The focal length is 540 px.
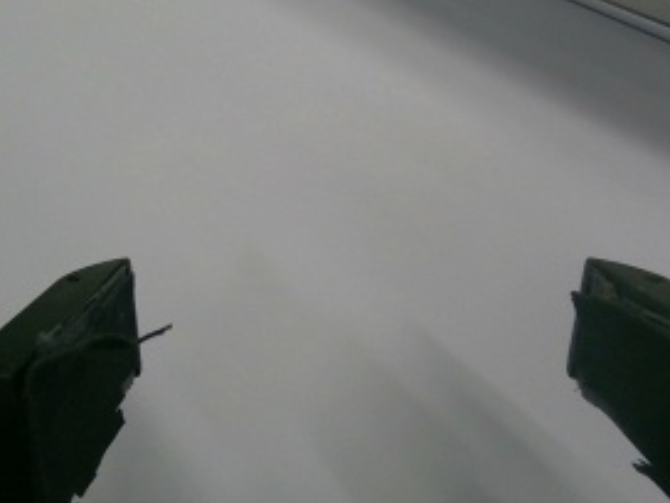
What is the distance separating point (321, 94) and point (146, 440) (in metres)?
0.13

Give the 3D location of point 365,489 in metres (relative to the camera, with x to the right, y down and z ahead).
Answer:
(0.007, 0.056, 0.126)

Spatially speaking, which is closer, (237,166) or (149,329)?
(149,329)

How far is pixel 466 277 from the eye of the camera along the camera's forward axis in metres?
0.15

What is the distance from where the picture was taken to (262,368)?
14.5 centimetres

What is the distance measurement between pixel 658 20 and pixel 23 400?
0.720 feet

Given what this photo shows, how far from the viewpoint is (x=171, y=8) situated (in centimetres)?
24.2

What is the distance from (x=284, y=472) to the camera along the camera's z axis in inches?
5.11

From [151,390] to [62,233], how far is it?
7.0 centimetres

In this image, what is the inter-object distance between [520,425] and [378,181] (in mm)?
85

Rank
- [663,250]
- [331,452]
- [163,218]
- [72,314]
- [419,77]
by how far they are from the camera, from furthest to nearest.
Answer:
[419,77]
[163,218]
[663,250]
[331,452]
[72,314]

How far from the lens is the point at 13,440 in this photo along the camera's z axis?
0.06 meters

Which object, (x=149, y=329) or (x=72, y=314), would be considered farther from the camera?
(x=149, y=329)

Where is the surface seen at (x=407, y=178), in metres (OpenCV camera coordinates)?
(0.023, -0.024, 0.175)

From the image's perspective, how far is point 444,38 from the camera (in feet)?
0.69

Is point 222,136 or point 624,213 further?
point 222,136

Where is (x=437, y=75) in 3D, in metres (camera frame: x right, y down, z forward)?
(0.037, -0.065, 0.199)

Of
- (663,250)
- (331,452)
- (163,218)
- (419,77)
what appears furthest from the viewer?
(419,77)

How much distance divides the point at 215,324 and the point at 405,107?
101 mm

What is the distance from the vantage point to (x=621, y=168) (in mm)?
168

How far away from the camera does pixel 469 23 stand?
8.39 inches

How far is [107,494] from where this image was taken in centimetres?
13.0

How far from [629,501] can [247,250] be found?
11.7 centimetres
